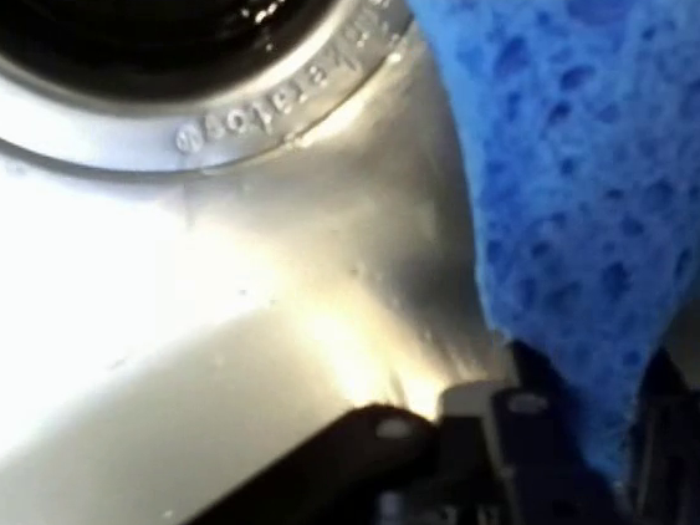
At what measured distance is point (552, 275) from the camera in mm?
146

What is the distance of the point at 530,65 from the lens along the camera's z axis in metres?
0.14

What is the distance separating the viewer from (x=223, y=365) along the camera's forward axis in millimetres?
212

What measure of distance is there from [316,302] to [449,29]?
0.271 feet

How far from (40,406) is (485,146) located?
0.12m

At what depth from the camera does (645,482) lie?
0.14 metres

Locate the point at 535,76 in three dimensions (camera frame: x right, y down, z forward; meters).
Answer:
(0.029, -0.029, 0.139)

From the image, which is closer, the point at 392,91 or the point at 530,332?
the point at 530,332

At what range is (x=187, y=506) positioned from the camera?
229mm

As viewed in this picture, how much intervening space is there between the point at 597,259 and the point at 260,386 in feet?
0.32

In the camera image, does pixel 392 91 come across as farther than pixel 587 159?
Yes

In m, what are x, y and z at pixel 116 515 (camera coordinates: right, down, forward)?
(-0.057, 0.062, 0.228)

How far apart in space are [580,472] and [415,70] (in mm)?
104

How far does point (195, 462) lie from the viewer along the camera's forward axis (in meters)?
0.22

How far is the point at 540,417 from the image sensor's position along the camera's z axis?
0.12 meters

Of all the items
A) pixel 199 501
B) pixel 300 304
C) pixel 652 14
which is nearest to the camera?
pixel 652 14

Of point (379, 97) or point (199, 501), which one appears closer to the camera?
point (379, 97)

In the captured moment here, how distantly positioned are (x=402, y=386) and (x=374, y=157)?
5.9 centimetres

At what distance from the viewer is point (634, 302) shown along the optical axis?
5.67 inches

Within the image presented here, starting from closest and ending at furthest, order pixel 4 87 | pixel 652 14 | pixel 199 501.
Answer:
pixel 652 14 → pixel 4 87 → pixel 199 501

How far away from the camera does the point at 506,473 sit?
10.4 centimetres

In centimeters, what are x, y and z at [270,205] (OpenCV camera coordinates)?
(-1.7, -1.2, 19.5)

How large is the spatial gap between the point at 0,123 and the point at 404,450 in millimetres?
111
